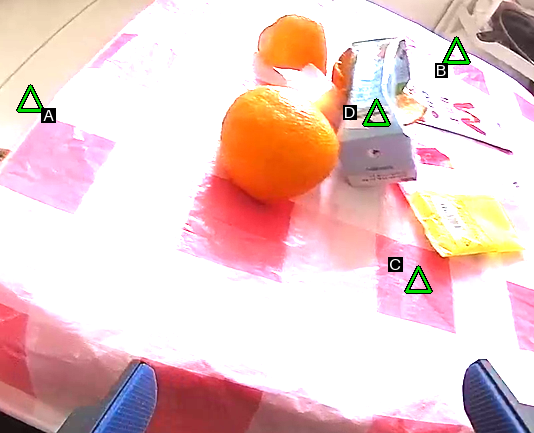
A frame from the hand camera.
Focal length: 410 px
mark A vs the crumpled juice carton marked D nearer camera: The crumpled juice carton marked D
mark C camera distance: 23.4 cm
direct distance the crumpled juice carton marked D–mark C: 10.3 cm
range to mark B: 48.3 cm
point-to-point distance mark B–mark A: 85.7 cm
